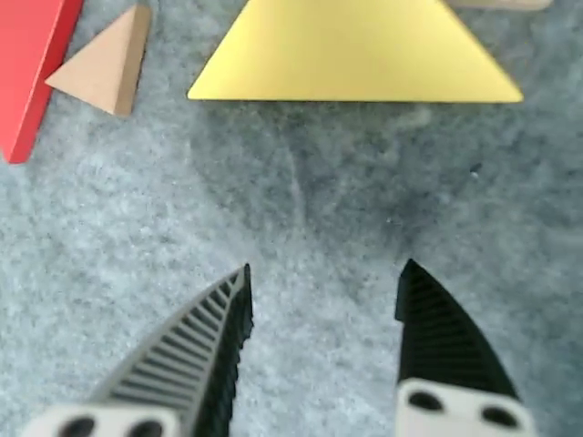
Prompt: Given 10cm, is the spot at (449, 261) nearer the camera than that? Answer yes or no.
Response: No.

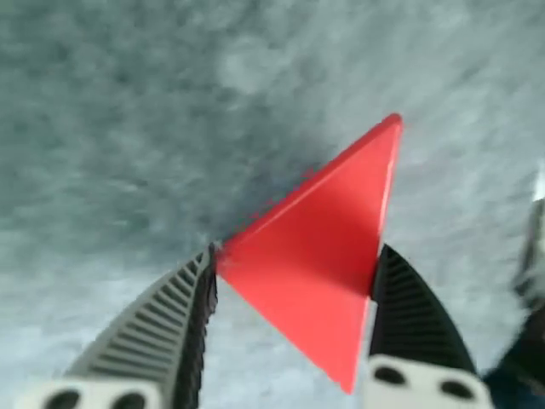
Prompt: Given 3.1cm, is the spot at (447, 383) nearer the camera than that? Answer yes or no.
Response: No.

